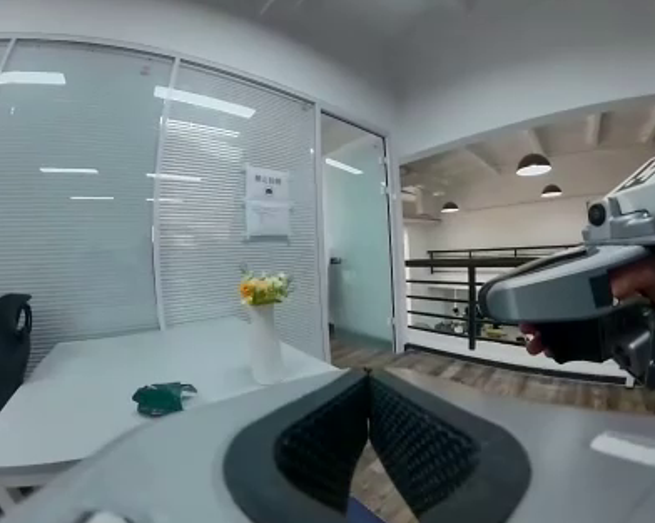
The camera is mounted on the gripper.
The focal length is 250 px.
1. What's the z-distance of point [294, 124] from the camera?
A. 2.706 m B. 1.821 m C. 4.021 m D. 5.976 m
B
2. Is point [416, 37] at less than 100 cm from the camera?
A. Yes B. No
B
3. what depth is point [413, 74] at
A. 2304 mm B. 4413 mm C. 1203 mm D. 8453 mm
A
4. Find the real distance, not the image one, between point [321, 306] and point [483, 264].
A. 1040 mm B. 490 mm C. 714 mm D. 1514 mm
D
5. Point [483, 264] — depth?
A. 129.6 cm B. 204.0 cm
B
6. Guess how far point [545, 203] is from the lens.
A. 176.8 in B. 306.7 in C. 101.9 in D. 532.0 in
C
